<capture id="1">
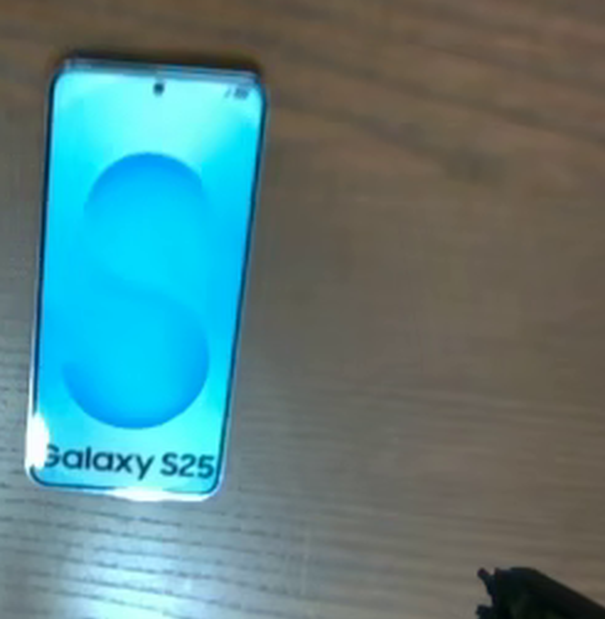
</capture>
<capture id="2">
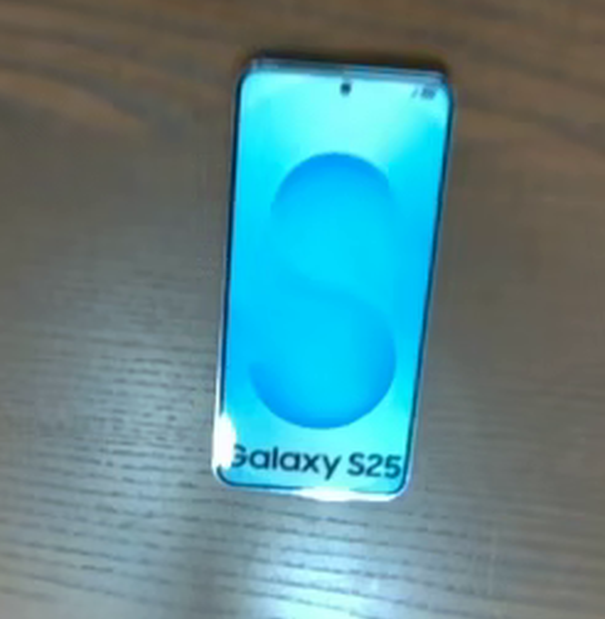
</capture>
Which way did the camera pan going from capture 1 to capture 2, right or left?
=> left
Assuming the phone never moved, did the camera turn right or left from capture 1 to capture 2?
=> left
